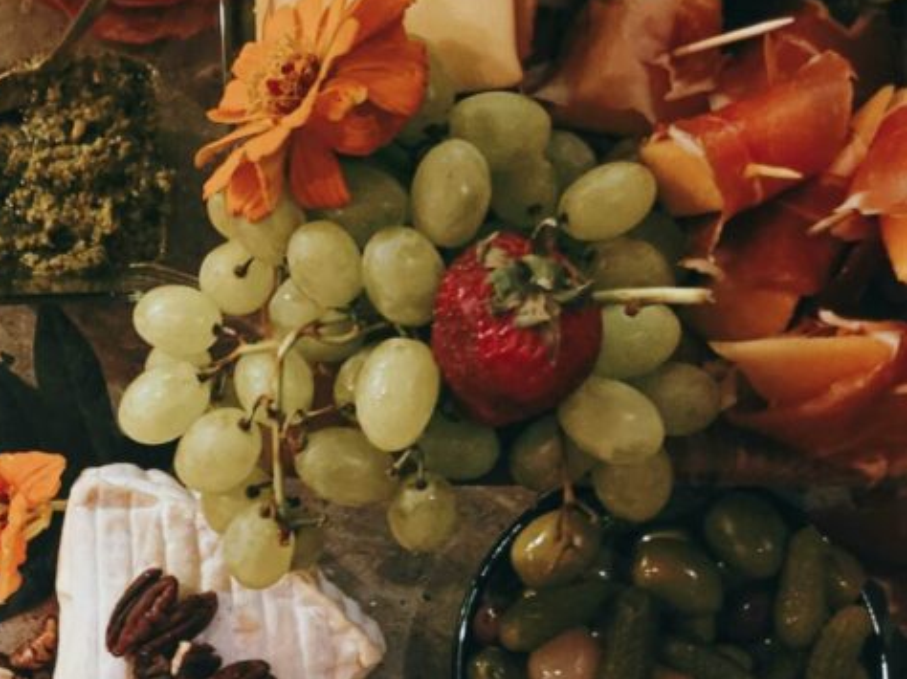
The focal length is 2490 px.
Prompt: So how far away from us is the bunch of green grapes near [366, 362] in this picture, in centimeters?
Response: 57.6 centimeters.

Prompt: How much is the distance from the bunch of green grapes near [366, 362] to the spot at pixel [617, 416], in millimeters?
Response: 58 millimeters.

